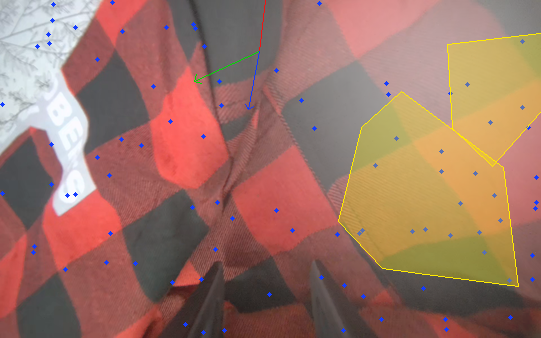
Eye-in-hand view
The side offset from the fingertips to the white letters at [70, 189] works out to 4.5 inches left.
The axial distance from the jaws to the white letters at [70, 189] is 1.3 inches.
